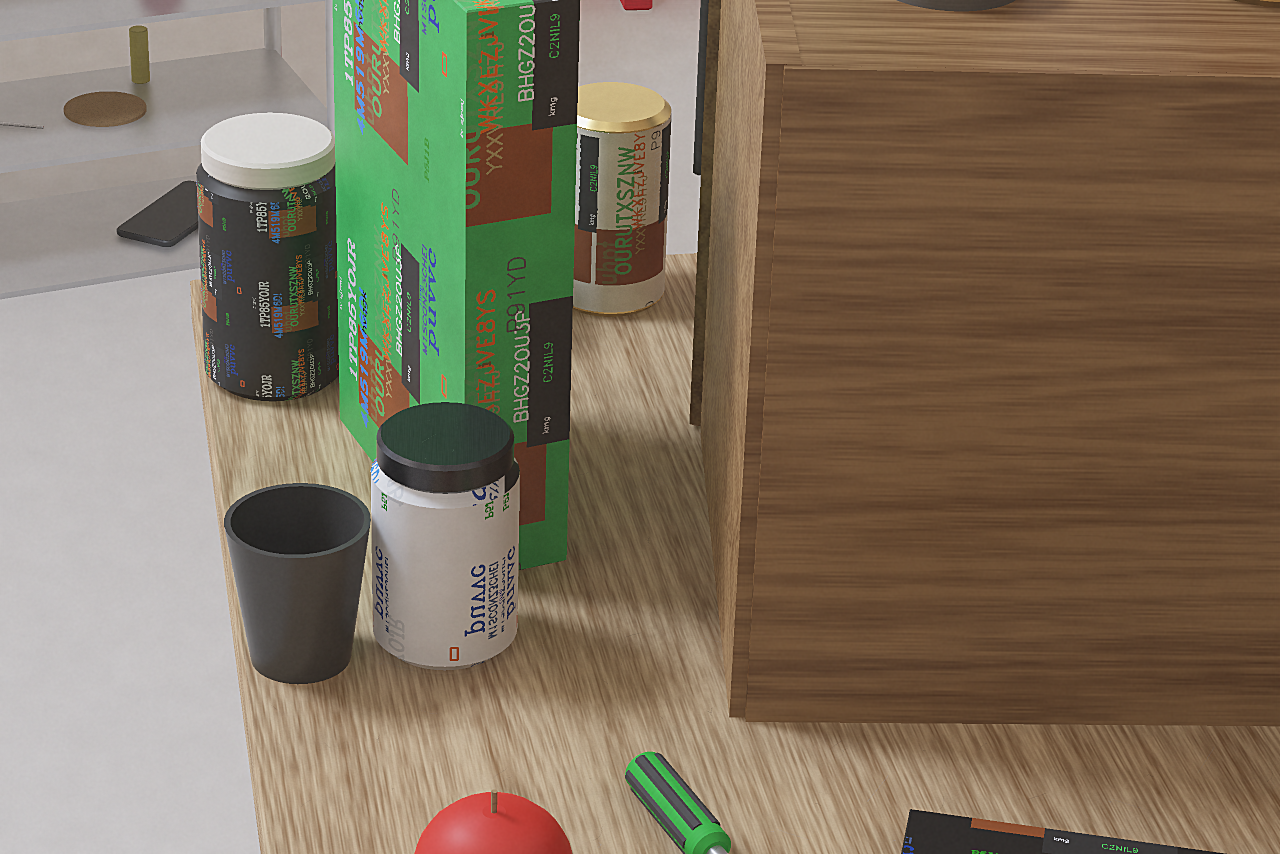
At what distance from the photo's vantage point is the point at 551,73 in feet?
4.551

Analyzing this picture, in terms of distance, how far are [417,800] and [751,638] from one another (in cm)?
16.9

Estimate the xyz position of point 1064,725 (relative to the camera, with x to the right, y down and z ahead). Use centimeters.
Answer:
(19.7, 13.8, 140.9)

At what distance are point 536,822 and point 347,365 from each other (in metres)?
0.437

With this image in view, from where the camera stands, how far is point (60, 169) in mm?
3667

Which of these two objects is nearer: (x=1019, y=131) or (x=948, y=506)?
(x=1019, y=131)

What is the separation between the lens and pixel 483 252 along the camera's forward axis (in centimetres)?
141.6

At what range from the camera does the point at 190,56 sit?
13.087 feet

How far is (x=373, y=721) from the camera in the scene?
4.572 feet

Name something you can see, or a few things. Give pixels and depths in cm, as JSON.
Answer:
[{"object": "can", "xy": [620, 198], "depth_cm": 171.6}, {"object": "jar", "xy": [445, 535], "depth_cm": 138.9}]

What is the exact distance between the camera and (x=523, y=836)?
1225mm

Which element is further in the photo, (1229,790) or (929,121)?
(1229,790)

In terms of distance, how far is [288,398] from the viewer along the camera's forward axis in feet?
5.425

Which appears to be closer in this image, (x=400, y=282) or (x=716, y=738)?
(x=716, y=738)

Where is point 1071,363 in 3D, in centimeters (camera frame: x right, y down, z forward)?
(18.7, -2.7, 131.7)

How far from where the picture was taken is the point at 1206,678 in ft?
4.591

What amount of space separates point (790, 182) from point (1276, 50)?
21.3 centimetres

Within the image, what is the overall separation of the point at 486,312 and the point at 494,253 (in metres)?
0.030
